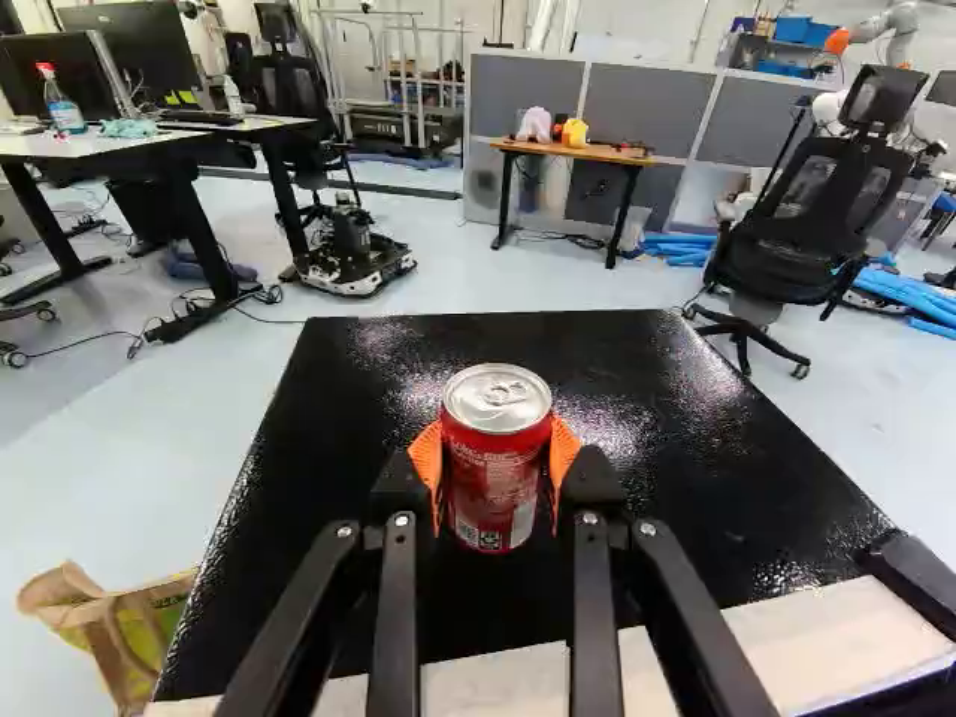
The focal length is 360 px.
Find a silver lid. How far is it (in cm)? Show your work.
Location: (489, 396)
Edge pixels: (442, 398), (550, 398)
Size in the image = 550 - 442 = 108 px
Physical size: about 5.4 cm
Distance = focal length * physical size / size in the image = 360 * 5.4 / 108 = 18.0 cm
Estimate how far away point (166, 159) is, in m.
1.26
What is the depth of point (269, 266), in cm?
228.7
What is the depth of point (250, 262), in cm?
231.9
